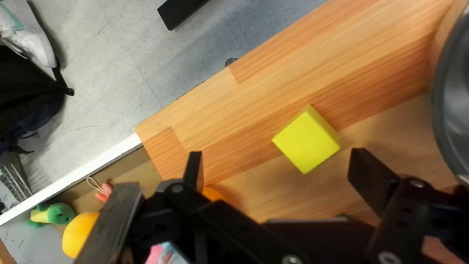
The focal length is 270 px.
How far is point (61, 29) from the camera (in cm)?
94.7
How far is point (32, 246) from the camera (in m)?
0.414
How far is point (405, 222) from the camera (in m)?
0.086
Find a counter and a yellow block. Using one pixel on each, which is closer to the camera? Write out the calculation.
Counter: at (256, 110), depth ≈ 19.0 cm
Yellow block: at (307, 142), depth ≈ 15.7 cm
Depths: 15.7 < 19.0
Closer: yellow block
